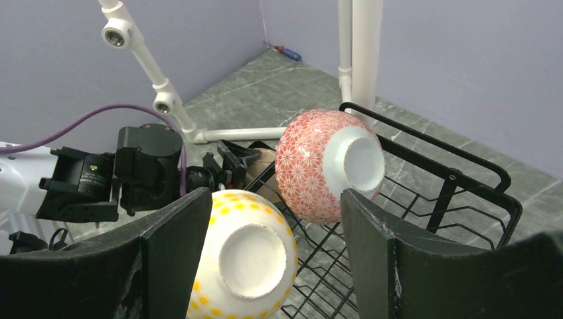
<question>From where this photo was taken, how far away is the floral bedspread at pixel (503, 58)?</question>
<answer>not in this picture</answer>
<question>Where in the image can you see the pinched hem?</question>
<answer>pinched hem not visible</answer>
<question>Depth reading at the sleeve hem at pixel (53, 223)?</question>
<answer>not in the image</answer>
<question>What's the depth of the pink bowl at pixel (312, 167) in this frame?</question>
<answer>about 241 millimeters</answer>
